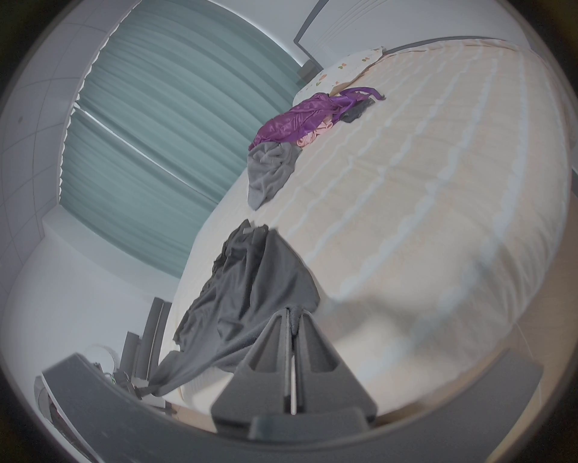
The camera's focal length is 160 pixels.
What's nearer the camera in this picture, the spot at 418,334 or the spot at 318,100? Answer in a sentence.
=> The spot at 418,334 is closest.
What's nearer the camera in this picture, the spot at 306,132 or the spot at 234,115? Answer in a sentence.
=> The spot at 306,132 is closest.
What's nearer the camera in this picture, the spot at 313,145 or the spot at 248,103? Answer in a sentence.
=> The spot at 313,145 is closest.
Camera-to-spot at 231,93 range? Answer in cm. Round it. Tell me briefly.
=> 110 centimetres.
How far do you reckon the spot at 234,115 is from the spot at 248,103? Answer in cm. Round it. Tell me briefly.
=> Roughly 18 centimetres.
